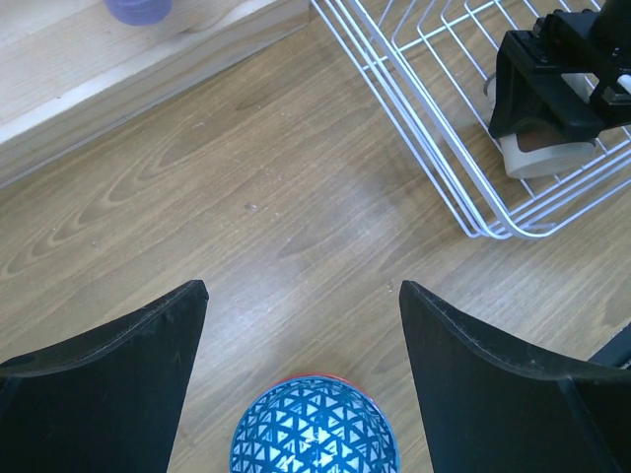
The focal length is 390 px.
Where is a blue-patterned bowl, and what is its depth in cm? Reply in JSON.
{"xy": [314, 424], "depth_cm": 24.7}
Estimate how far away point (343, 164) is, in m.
0.382
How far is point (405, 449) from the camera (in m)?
0.334
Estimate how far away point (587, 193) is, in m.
0.381
